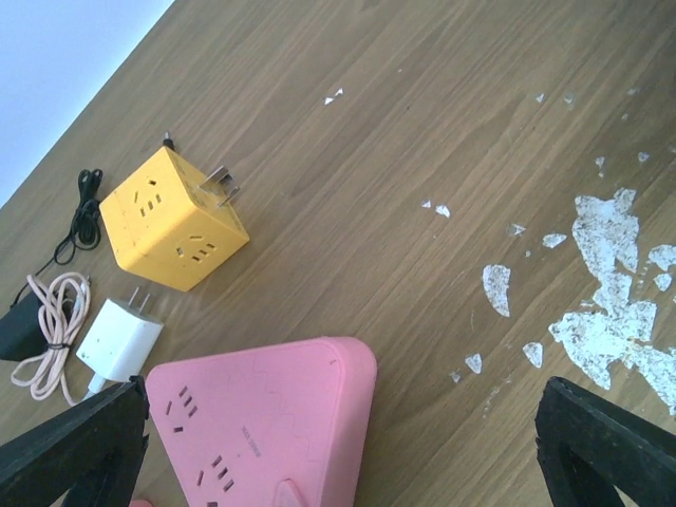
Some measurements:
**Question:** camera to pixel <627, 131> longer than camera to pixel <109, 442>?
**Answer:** Yes

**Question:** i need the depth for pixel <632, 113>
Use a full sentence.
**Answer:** Pixel <632, 113> lies at roughly 21.0 cm from the camera.

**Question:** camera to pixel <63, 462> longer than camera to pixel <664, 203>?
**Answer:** No

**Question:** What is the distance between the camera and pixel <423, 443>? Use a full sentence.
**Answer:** From the viewpoint of this photo, pixel <423, 443> is 19.8 cm away.

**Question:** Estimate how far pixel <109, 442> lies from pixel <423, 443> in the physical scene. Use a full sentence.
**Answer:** Going straight from pixel <423, 443> to pixel <109, 442> covers 15.5 cm.

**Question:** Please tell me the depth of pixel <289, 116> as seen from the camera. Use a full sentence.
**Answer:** The z-distance from the camera to pixel <289, 116> is 30.4 cm.

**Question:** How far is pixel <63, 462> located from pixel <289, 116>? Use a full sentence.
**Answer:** Pixel <63, 462> and pixel <289, 116> sit about 27.3 cm from each other.

